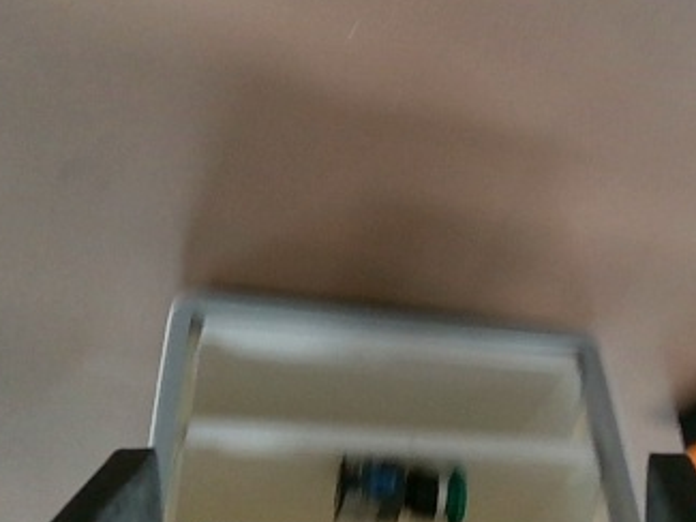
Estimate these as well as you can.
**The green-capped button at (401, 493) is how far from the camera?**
Looks like 51.0 centimetres.

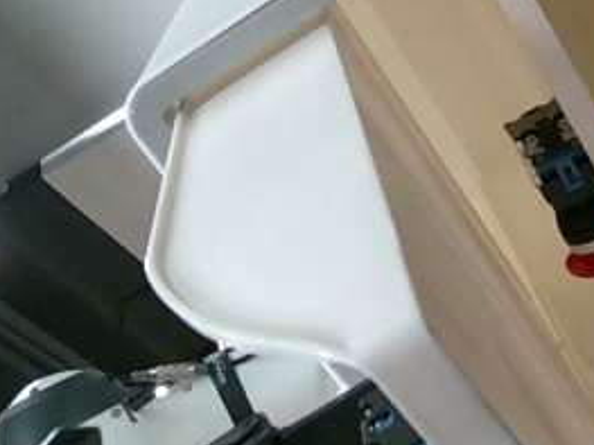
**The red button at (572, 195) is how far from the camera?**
Looks like 37.6 centimetres.

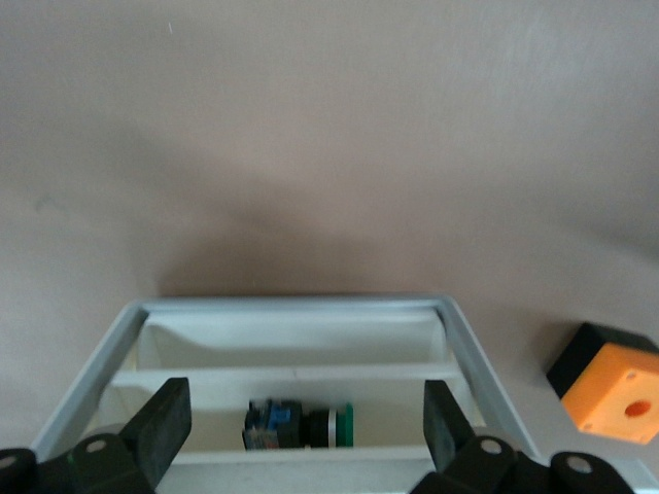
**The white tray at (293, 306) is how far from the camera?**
Looks like 34.4 centimetres.

